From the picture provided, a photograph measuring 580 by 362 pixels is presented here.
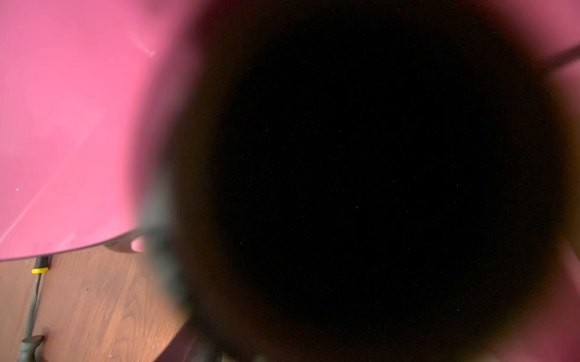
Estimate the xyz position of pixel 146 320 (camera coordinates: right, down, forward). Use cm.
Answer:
(-13.0, 12.7, 19.4)

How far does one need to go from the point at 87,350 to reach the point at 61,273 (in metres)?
0.098

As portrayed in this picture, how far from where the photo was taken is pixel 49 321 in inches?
9.32

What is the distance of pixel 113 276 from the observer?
22.0 centimetres

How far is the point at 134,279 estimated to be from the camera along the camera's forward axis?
21.0cm

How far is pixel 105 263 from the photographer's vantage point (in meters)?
0.228

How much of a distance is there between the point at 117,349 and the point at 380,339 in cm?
25.8

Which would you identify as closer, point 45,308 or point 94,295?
point 94,295

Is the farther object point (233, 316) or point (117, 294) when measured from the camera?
point (117, 294)

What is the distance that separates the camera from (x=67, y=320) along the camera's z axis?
22.8 centimetres

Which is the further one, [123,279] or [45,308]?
[45,308]

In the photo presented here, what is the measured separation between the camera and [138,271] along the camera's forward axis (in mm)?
211

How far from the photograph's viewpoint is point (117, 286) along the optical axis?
21.5 centimetres

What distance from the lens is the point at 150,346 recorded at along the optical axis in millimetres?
187

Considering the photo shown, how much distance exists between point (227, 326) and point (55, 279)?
1.059ft

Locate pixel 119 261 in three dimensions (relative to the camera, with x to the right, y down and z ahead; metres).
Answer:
(-0.178, 0.085, 0.222)

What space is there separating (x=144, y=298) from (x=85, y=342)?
0.087m
